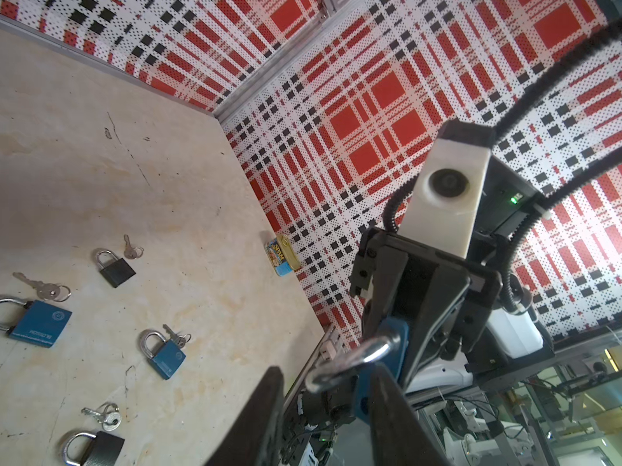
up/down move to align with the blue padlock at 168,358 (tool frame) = Down by 221 mm.
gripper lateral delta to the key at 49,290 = Left by 310 mm.
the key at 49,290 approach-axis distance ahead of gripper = 180 mm.
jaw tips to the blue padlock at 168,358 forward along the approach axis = 191 mm.
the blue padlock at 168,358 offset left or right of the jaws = Left by 213 mm.
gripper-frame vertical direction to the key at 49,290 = Down.
